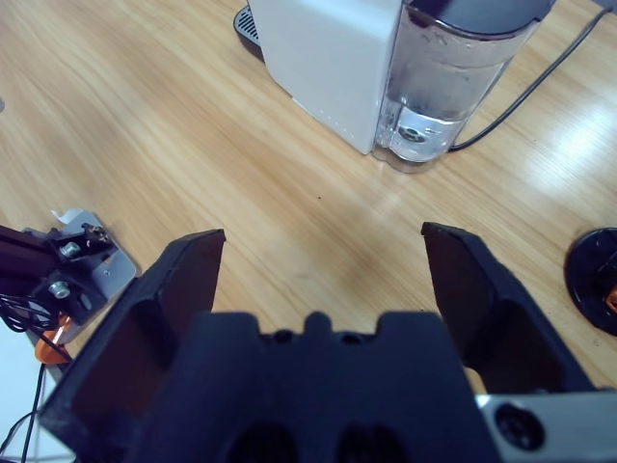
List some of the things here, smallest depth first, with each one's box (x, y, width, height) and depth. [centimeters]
white coffee machine: [236, 0, 318, 166]; 22.7 cm
black round base: [564, 228, 53, 108]; 27.7 cm
metal bracket: [27, 209, 111, 135]; 30.6 cm

